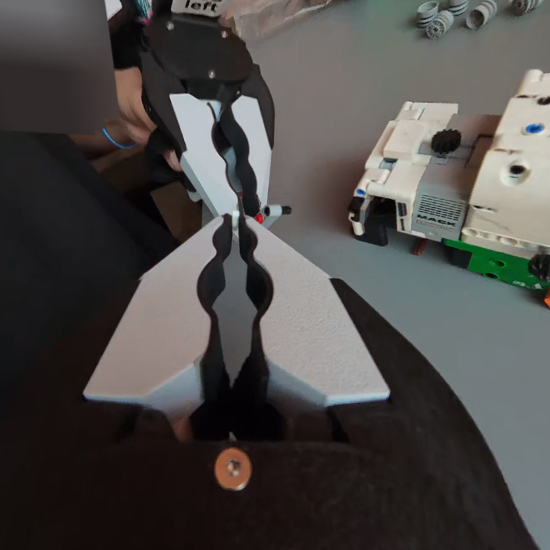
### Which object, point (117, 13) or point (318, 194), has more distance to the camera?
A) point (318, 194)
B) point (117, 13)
B

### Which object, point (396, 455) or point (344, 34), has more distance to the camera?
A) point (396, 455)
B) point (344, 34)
B

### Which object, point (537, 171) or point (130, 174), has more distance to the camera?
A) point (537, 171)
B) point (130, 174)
B

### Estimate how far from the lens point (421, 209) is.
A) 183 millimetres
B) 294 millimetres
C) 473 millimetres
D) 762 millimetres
A

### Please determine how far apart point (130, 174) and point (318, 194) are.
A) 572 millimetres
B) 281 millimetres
B

